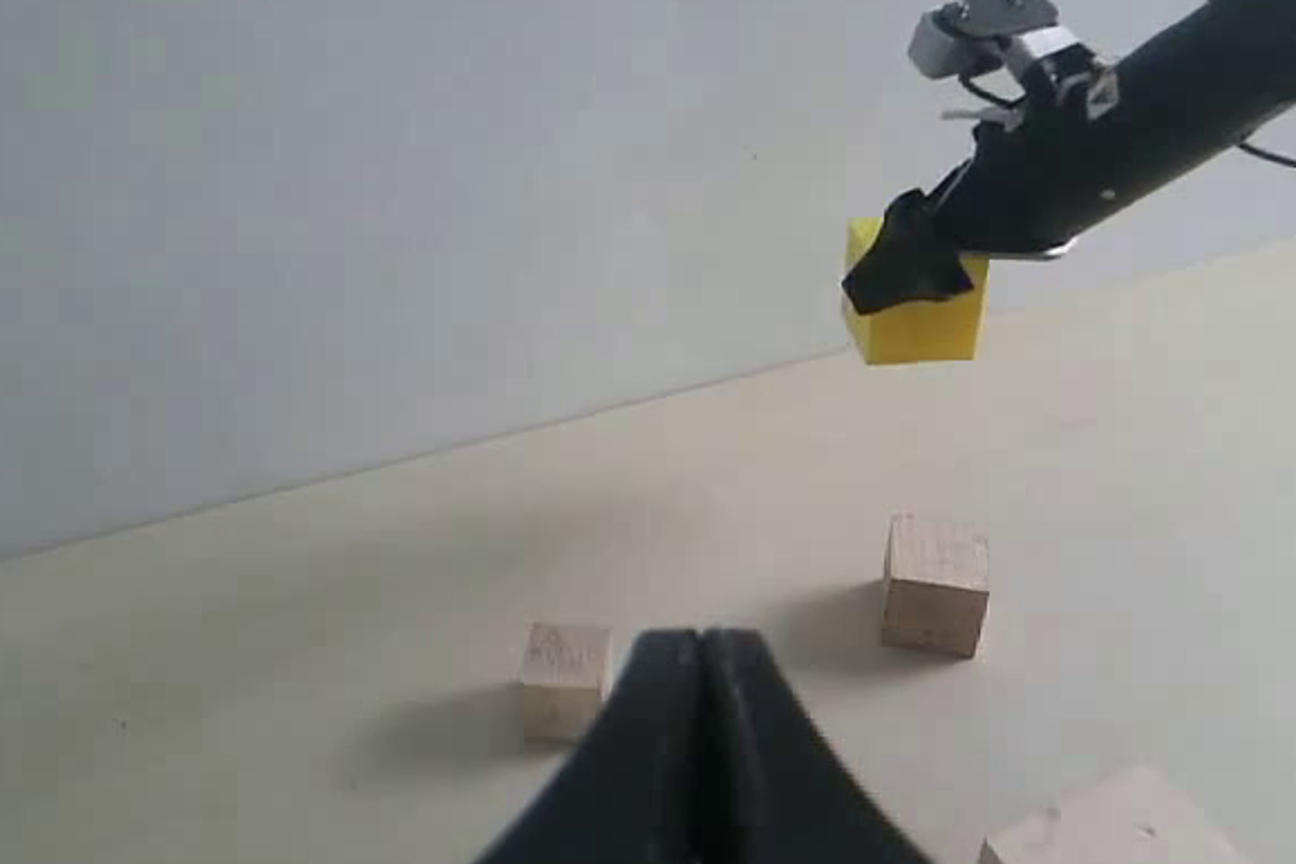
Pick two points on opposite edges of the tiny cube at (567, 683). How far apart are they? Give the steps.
Physical size ≈ 5.5 cm
Opposite edges: (565, 744), (570, 626)
Size in the image = √((570 − 565)² + (744 − 626)²) = 118 px
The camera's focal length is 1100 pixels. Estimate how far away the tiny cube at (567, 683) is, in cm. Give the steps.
Depth = focal length × physical size ÷ size in the image = 1100 × 5.5 ÷ 118 = 51.3 cm
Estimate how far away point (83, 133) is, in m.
0.52
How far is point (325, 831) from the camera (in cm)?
48.5
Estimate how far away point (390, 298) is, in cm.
62.9
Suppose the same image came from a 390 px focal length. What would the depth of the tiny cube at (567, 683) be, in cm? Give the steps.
Depth = focal length × physical size ÷ size in the image = 390 × 5.5 ÷ 118 = 18.2 cm
